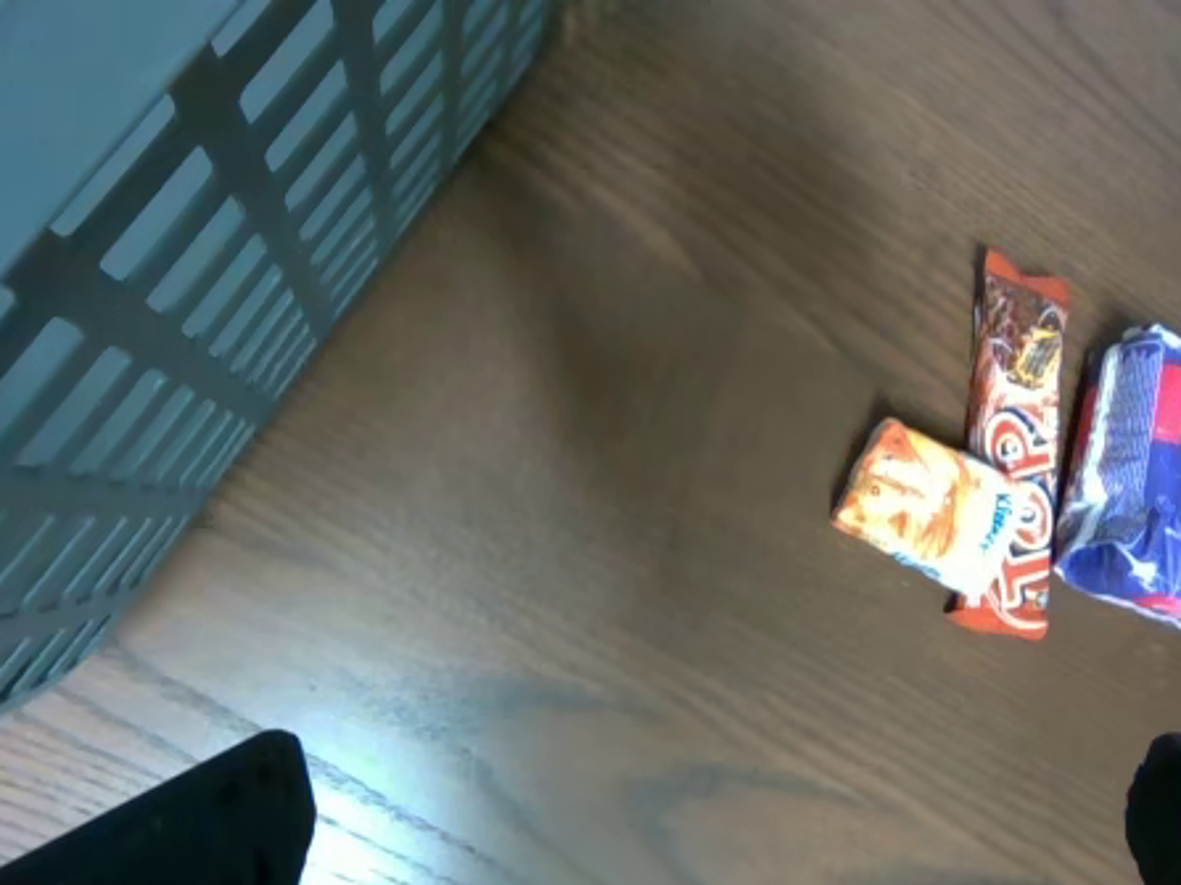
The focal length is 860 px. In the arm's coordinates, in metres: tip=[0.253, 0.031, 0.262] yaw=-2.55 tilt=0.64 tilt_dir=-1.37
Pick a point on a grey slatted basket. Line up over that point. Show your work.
Grey slatted basket: pixel (51, 453)
Where the gripper would land: (531, 640)
Gap right in the image ~ -0.111 m
Gap up in the image ~ 0.048 m
Image right, in the arm's axes = (cos(yaw), sin(yaw)) = (cos(-2.55), sin(-2.55)) = (-0.830, -0.558)
Image up, in the arm's axes = (-sin(yaw), cos(yaw)) = (0.558, -0.830)
Move = gap right * image right + gap up * image up = -0.111 * (-0.830, -0.558) + 0.048 * (0.558, -0.830) = (0.119, 0.022) m
Target = tip + move = (0.253, 0.031) + (0.119, 0.022) = (0.372, 0.053) m
Length of the move = sqrt(0.119**2 + 0.022**2) = 0.121 m
Already lined up (within 0.02 m)? 0.121 >= 0.02, so no
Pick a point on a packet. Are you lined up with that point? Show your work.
Packet: pixel (1018, 302)
Where the gripper would land: (531, 640)
Gap right in the image ~ 0.221 m
Gap up in the image ~ 0.158 m
Image right, in the arm's axes = (cos(yaw), sin(yaw)) = (cos(-2.55), sin(-2.55)) = (-0.830, -0.558)
Image up, in the arm's axes = (-sin(yaw), cos(yaw)) = (0.558, -0.830)
Move = gap right * image right + gap up * image up = 0.221 * (-0.830, -0.558) + 0.158 * (0.558, -0.830) = (-0.095, -0.254) m
Target = tip + move = (0.253, 0.031) + (-0.095, -0.254) = (0.158, -0.223) m
Length of the move = sqrt((-0.095)**2 + (-0.254)**2) = 0.271 m
Lined up (within 0.02 m)? 0.271 >= 0.02, so no
